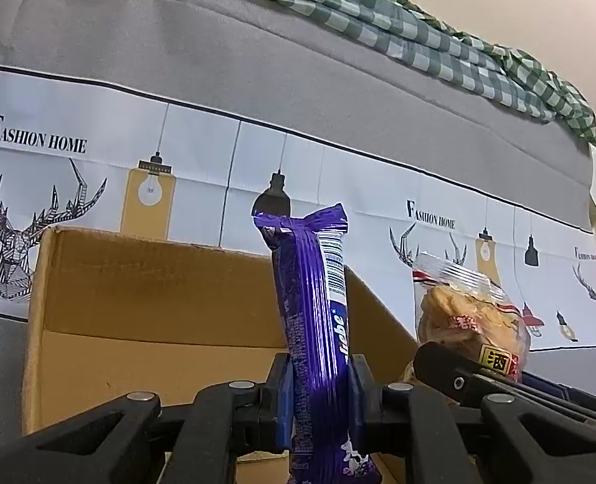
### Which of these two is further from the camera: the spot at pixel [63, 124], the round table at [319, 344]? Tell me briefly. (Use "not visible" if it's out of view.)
not visible

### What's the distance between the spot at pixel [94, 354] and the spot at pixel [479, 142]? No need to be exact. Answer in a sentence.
Taking depth into account, the spot at pixel [94, 354] and the spot at pixel [479, 142] are 771 mm apart.

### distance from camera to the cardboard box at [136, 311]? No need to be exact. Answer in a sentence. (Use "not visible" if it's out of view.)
The distance from the camera to the cardboard box at [136, 311] is 379 mm.

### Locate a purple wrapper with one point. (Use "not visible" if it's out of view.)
[314, 330]

